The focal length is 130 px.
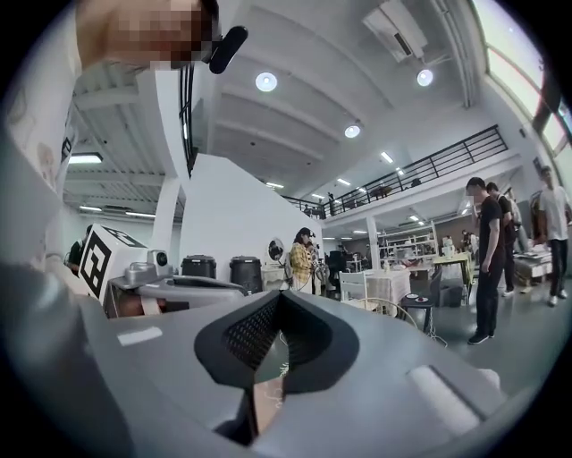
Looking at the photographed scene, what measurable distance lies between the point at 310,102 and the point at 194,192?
14.854ft

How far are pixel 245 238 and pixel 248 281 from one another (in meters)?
1.137

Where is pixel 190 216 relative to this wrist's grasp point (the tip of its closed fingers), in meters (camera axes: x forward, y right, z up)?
(2.465, -2.025, 0.237)

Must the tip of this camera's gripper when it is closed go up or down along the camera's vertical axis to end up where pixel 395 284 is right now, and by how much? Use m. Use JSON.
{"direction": "down", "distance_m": 0.644}

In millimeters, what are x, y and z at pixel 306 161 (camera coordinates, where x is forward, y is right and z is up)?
(6386, 1073, 3180)

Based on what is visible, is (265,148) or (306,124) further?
(265,148)

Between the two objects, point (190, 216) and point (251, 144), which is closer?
point (190, 216)

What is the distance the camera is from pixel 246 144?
513.0 centimetres

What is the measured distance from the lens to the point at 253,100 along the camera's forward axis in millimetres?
3395

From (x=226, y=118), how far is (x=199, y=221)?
12.841 ft

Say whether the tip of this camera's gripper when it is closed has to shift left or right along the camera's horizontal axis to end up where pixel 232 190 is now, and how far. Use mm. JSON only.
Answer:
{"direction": "left", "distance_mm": 1292}

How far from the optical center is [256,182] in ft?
11.830

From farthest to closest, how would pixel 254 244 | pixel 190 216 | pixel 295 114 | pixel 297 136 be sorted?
pixel 297 136
pixel 295 114
pixel 254 244
pixel 190 216

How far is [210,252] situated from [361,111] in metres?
6.372

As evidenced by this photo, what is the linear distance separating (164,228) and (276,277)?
7.761 feet

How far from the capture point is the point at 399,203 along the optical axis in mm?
3502

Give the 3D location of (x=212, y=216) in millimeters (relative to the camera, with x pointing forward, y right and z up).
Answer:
(2801, -1622, 171)

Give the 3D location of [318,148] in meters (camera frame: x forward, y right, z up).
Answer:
(5.635, 1.555, 3.479)

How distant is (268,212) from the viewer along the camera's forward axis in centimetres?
360.0

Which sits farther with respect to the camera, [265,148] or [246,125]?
[265,148]

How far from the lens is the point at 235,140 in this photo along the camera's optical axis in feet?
15.987

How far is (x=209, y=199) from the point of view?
2.847 m

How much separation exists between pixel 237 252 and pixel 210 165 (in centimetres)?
229.8

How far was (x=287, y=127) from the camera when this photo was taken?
4547mm

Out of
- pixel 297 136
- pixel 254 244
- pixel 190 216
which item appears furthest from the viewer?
pixel 297 136

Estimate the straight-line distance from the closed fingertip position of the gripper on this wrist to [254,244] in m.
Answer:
3.191

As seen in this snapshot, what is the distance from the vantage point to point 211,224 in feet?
9.062
